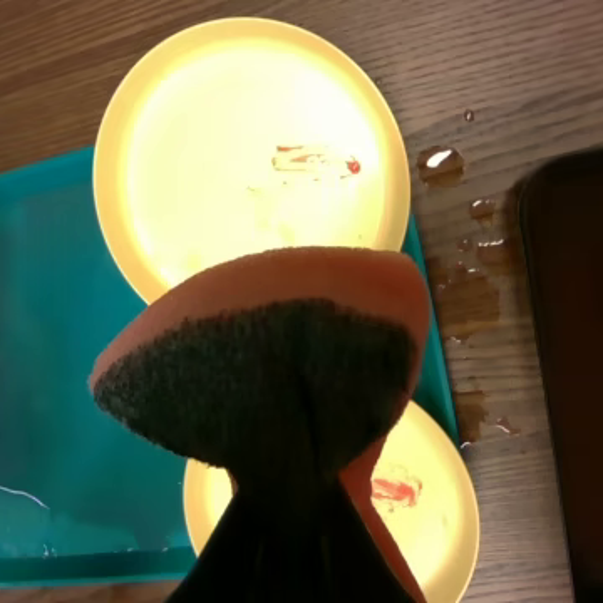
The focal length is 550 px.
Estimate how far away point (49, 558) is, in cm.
43.3
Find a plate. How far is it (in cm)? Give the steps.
Location: (252, 153)
Edge pixels: (95, 179), (392, 117)
Apparent span = sqrt((392 - 95)^2 + (179 - 117)^2) = 303 px
True span ≈ 17.6 cm
Depth = focal length * true span / apparent span = 550 * 17.6 / 303 = 31.9 cm
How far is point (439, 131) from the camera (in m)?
0.31
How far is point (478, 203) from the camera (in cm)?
31.0
